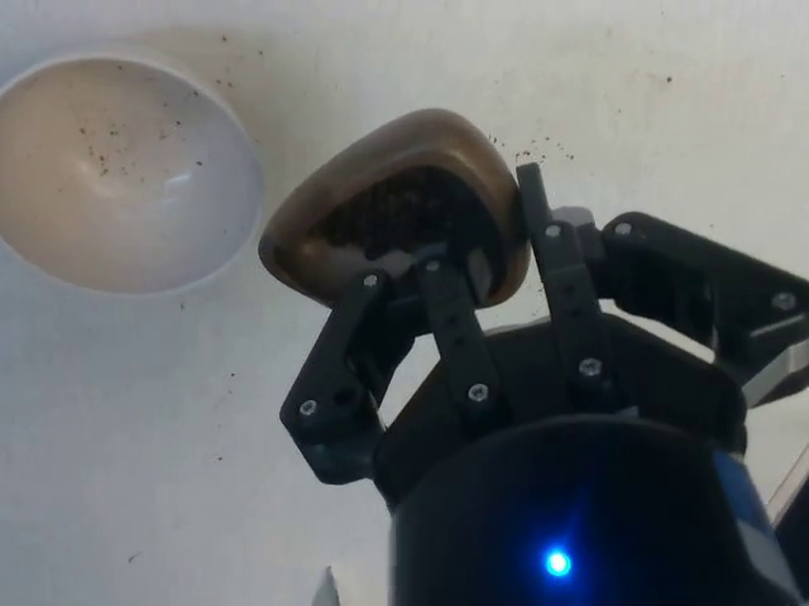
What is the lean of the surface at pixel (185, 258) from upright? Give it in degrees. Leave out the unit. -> 13
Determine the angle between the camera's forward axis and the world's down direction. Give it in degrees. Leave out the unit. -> 41
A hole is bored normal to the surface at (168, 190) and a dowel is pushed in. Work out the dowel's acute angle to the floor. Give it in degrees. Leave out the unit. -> 66
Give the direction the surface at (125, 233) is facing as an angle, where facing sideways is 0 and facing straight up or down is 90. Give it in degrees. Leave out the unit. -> 26
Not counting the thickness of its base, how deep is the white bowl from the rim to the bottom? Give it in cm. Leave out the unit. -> 5.3
